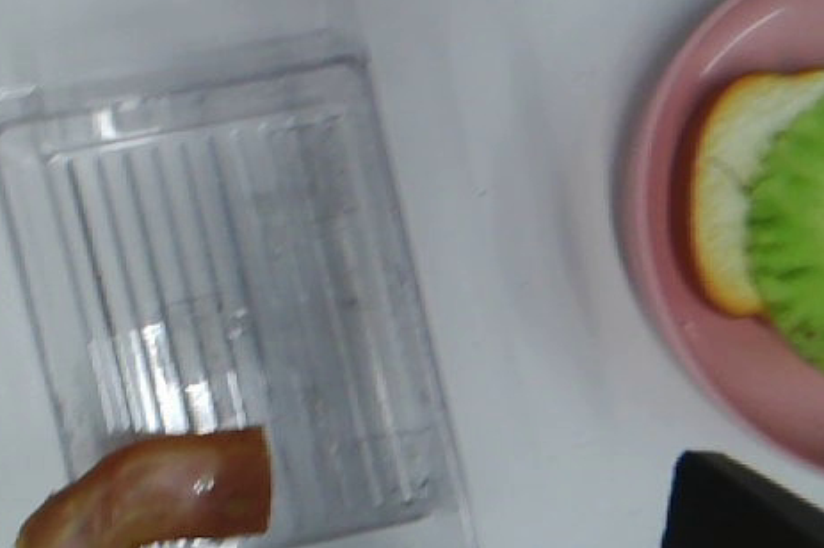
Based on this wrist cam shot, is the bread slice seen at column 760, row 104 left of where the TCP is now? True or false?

false

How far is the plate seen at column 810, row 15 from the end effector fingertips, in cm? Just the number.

32.8

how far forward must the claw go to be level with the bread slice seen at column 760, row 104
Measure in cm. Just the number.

23.3

